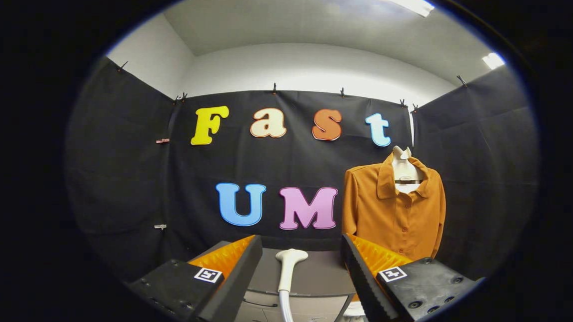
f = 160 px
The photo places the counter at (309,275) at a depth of 379 millimetres.
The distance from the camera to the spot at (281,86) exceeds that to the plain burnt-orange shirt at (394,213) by 710 millimetres.
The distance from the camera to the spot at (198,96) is 1075 millimetres.
